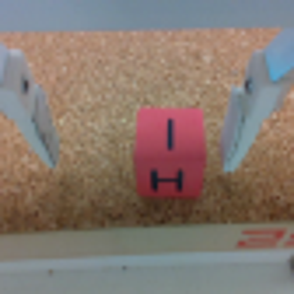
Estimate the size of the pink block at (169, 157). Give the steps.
True span ~ 4.4 cm
Endpoints: (169, 110), (169, 194)
Span in pixels = 194 - 110 = 84 px
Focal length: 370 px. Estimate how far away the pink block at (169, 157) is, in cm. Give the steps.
Depth = focal length * true span / span in pixels = 370 * 4.4 / 84 = 19.4 cm
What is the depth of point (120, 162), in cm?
21.8
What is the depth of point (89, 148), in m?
0.23
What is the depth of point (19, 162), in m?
0.22
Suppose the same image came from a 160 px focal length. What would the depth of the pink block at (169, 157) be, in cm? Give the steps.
Depth = focal length * true span / span in pixels = 160 * 4.4 / 84 = 8.4 cm
